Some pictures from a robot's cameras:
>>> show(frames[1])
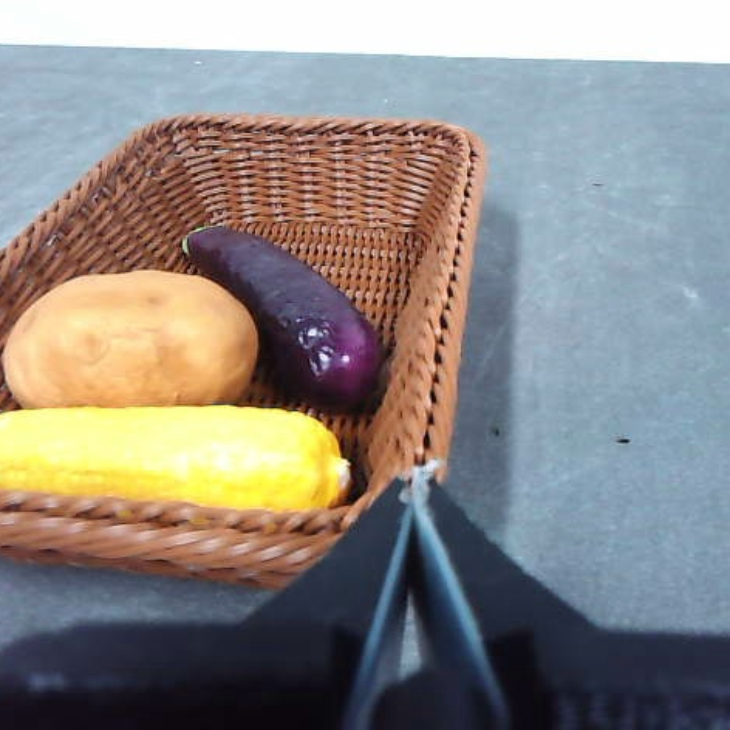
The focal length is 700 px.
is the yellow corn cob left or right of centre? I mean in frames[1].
left

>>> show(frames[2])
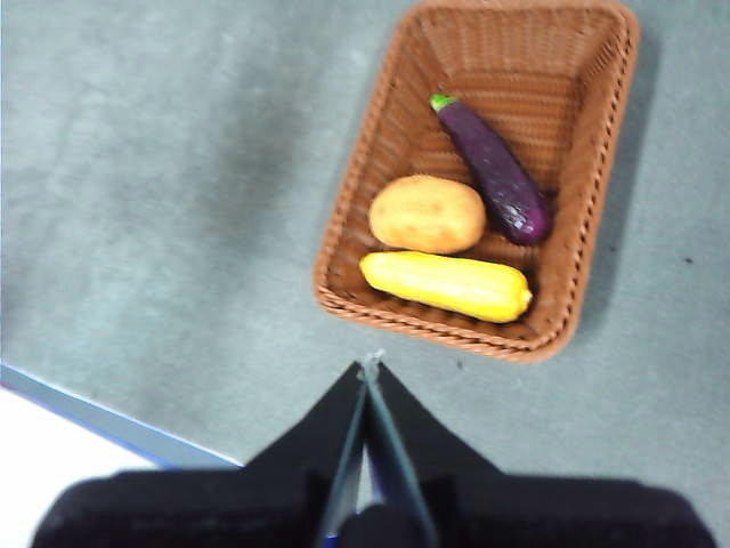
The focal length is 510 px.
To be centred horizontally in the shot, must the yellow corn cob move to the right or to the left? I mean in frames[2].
left

